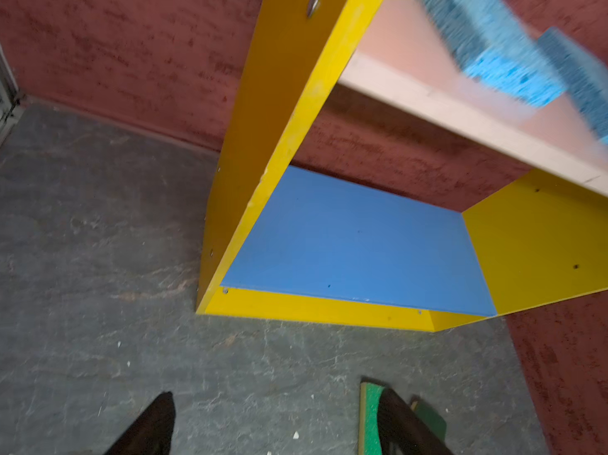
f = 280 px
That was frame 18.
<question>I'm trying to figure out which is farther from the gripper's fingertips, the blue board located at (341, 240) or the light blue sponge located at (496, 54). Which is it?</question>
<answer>blue board</answer>
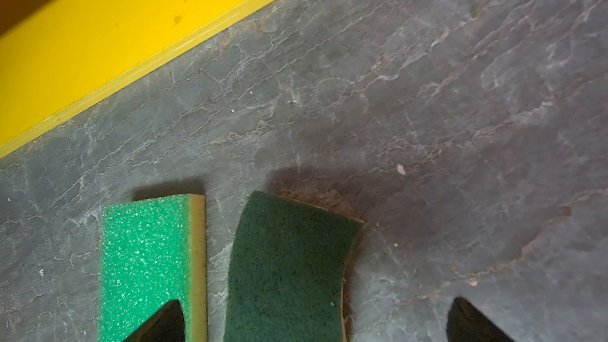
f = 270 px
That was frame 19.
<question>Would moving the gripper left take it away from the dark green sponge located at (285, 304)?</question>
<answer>No</answer>
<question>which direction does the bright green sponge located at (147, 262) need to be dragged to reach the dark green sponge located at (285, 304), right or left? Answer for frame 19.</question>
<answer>right</answer>
